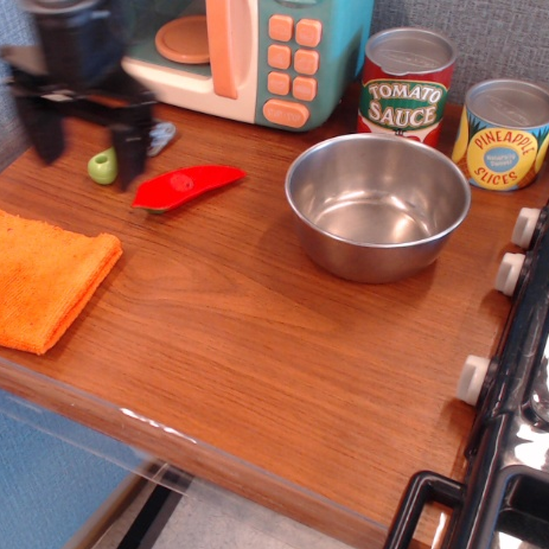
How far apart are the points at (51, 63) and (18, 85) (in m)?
0.04
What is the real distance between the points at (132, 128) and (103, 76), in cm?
3.4
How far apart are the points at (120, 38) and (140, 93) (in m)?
0.04
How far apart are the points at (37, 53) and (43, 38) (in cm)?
3.7
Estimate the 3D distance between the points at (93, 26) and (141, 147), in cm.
6.6
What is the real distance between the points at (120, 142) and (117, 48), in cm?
5.1
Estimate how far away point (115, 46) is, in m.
0.38
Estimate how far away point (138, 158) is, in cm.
39.2
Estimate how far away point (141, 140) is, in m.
0.39
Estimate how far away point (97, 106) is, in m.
0.40
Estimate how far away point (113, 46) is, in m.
0.38
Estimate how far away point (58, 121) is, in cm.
43.1
